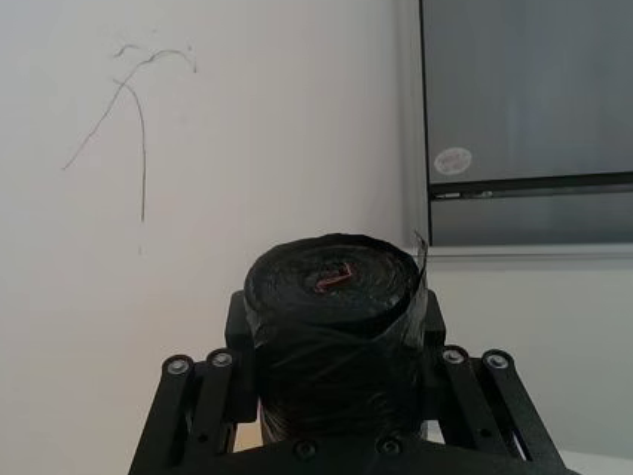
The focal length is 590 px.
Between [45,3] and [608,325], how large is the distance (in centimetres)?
99.2

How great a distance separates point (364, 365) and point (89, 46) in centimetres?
33.6

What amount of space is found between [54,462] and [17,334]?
10.1 centimetres

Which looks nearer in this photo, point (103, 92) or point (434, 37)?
point (103, 92)

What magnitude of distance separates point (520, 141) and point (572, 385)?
1.542 feet

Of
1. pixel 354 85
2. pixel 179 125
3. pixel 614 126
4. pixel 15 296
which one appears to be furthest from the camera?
pixel 614 126

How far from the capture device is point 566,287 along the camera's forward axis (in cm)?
104.2

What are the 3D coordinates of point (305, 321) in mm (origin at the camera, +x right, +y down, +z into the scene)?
(-3, 21, 149)

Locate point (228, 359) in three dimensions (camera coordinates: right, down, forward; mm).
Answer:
(-24, 33, 157)

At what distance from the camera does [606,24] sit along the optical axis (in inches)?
41.88

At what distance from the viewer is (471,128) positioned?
1.18 metres

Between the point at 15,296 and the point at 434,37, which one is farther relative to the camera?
the point at 434,37

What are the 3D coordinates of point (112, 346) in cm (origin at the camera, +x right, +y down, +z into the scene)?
(-16.0, 8.6, 45.3)

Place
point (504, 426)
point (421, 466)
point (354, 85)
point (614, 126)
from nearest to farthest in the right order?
1. point (421, 466)
2. point (504, 426)
3. point (354, 85)
4. point (614, 126)

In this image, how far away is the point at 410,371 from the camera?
15.1 cm

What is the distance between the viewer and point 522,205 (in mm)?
1169

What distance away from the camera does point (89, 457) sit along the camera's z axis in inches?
17.28

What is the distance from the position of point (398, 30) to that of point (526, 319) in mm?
574

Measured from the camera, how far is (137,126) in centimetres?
44.8

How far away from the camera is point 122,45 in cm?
42.1

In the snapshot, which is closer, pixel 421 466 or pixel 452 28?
pixel 421 466

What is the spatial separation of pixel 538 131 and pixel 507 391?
108.1 cm

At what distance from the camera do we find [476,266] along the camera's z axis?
1.11 meters
